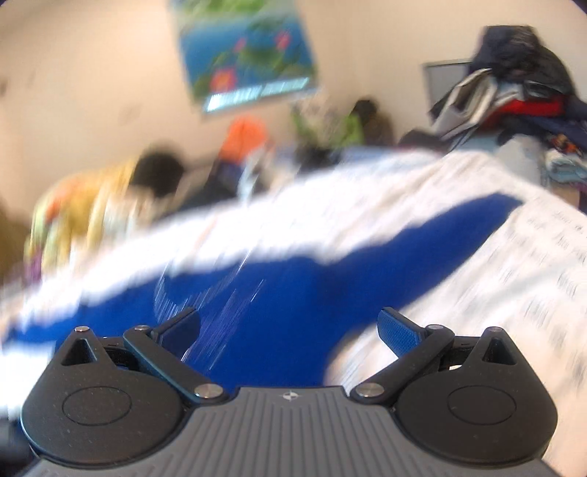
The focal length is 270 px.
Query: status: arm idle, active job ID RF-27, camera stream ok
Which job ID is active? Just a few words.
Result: Job RF-27
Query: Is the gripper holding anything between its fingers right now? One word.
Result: No
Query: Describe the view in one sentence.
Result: Two black gripper fingers with blue inner pads point at a dark blue cloth spread over a white-covered surface, with blurry piles of colorful fabric and a bright picture on the wall behind.
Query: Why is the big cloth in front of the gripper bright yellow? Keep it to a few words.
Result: It isn't yellow, it's dark blue.
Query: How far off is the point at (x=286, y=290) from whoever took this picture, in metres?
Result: About 0.32 m
